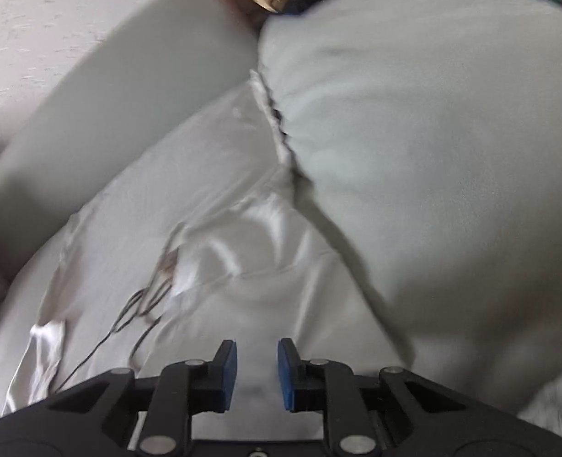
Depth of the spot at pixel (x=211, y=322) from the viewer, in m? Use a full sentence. The distance from the camera to the spot at pixel (x=211, y=322) is 0.197 m.
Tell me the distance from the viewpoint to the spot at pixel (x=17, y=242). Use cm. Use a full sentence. Measured from the camera, the spot at pixel (x=17, y=242) is 68.3 cm away.
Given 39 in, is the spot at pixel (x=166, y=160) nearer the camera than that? yep
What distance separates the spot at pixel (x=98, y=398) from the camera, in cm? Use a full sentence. The distance from the camera to the spot at pixel (x=98, y=398) is 7.0 cm.
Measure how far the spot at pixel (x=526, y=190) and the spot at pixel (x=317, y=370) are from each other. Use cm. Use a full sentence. distance from the spot at pixel (x=526, y=190) to the spot at pixel (x=317, y=370) is roughly 10.0 cm
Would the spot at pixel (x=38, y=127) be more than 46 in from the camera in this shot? nope
